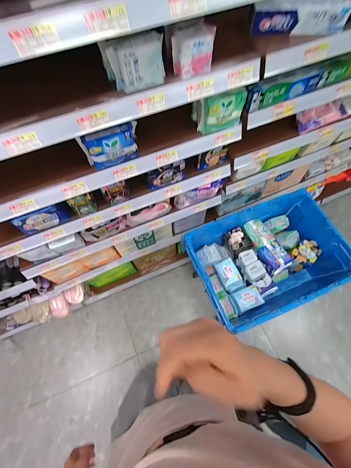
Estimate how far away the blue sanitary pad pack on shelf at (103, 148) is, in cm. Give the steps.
Edges: (77, 141), (137, 123)
Real size ≈ 15.9 cm
Apparent size = √((137 − 77)² + (141 − 123)²) = 63 px
Focal length ≈ 220 px
Depth = focal length × real size ÷ apparent size = 220 × 15.9 ÷ 63 = 55.5 cm
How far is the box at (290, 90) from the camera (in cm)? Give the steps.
Edges: (247, 100), (326, 74)
Real size ≈ 24.2 cm
Apparent size = √((326 − 247)² + (100 − 74)²) = 83 px
Depth = focal length × real size ÷ apparent size = 220 × 24.2 ÷ 83 = 64.1 cm
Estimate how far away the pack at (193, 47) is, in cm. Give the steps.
Edges: (193, 25), (193, 76)
Real size ≈ 10.8 cm
Apparent size = 76 − 25 = 51 px
Depth = focal length × real size ÷ apparent size = 220 × 10.8 ÷ 51 = 46.6 cm
